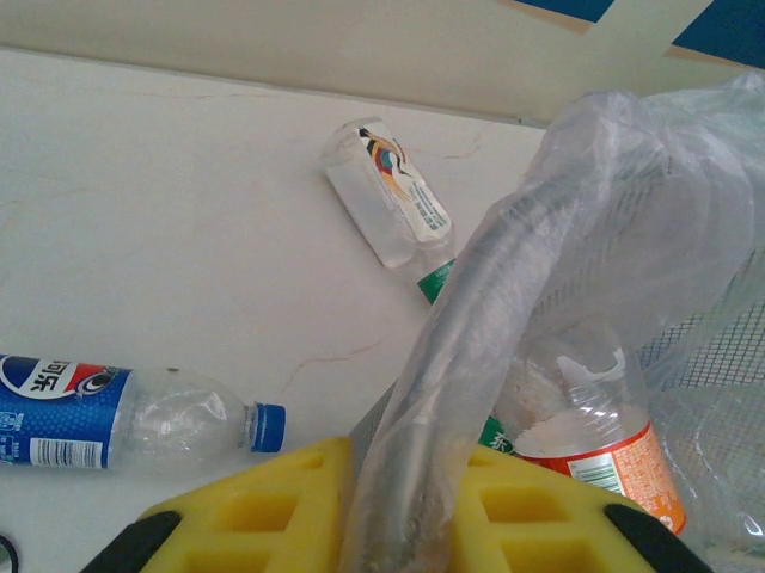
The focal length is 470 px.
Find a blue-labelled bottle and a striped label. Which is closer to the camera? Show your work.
Blue-labelled bottle: pixel (120, 412), depth ~ 25.6 cm
Striped label: pixel (387, 196), depth ~ 39.2 cm
Compare the depths: 25.6 < 39.2
Answer: blue-labelled bottle
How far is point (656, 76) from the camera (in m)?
0.619
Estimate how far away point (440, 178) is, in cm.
50.7
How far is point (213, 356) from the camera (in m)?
0.341
